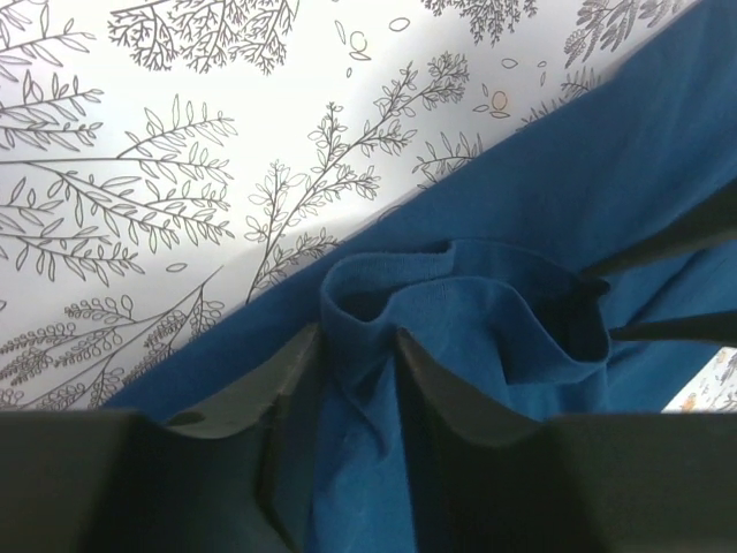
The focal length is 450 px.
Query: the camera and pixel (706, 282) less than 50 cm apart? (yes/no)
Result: Yes
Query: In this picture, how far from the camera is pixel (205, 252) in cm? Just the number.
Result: 14
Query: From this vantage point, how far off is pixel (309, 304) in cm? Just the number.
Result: 16
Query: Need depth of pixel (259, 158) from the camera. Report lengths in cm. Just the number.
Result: 14
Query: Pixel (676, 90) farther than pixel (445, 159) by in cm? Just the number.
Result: 4
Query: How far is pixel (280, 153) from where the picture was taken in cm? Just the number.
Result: 14
